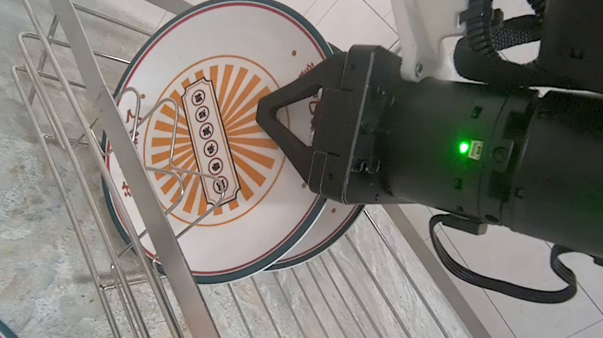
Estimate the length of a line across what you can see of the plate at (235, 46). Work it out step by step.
Actual span ≈ 17.5 cm
Edges: (193, 8), (297, 241)
Span in pixels = √((297 − 193)² + (241 − 8)²) = 255 px
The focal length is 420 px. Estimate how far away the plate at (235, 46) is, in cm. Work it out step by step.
Distance from the camera = focal length × actual span / span in pixels = 420 × 17.5 / 255 = 28.8 cm
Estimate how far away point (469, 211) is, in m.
0.18
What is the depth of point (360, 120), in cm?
18.3
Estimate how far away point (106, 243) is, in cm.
29.7
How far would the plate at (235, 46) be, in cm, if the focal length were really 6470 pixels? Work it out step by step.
Distance from the camera = focal length × actual span / span in pixels = 6470 × 17.5 / 255 = 444.0 cm
